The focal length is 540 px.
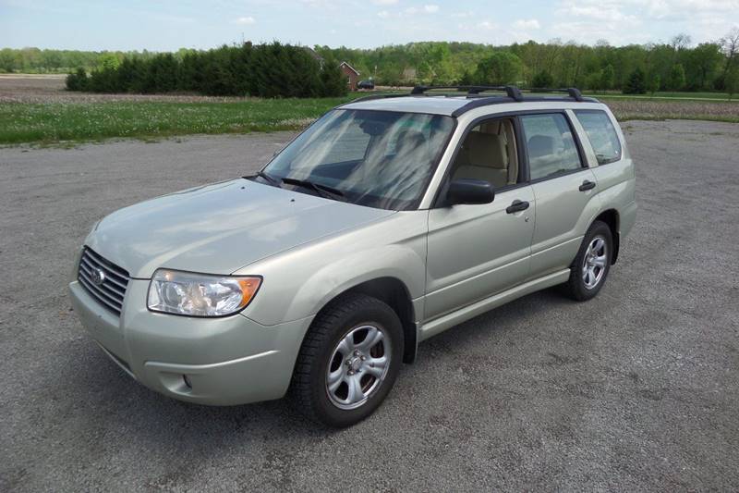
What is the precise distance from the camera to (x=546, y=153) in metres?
4.34

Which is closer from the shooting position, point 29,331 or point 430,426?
point 430,426

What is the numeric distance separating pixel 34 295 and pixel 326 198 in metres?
3.13

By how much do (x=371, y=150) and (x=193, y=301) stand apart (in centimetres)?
176

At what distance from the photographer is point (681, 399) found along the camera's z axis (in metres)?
3.47

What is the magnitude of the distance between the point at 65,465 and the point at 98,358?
3.82ft

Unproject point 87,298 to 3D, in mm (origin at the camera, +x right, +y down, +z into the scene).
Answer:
(-1588, 291, 3057)

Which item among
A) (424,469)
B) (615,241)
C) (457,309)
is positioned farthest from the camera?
(615,241)

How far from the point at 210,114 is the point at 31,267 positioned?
21.9 metres

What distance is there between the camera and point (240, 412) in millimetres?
3230

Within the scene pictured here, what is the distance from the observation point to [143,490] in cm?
258

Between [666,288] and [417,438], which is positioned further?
[666,288]

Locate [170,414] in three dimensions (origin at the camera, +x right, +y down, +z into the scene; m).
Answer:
(-1.17, 0.99, 3.19)

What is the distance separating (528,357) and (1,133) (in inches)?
662

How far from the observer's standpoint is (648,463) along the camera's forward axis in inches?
112

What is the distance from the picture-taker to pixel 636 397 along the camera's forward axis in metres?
3.49

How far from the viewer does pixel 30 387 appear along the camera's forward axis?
11.2ft

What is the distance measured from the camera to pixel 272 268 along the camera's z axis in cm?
262

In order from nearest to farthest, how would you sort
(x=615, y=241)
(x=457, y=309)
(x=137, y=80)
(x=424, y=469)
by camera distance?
1. (x=424, y=469)
2. (x=457, y=309)
3. (x=615, y=241)
4. (x=137, y=80)

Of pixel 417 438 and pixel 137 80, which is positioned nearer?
pixel 417 438

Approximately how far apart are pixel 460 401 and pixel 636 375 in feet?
4.40

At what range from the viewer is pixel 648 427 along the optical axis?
316cm

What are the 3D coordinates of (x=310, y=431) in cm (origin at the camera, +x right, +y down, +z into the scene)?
(-33, 105, 307)
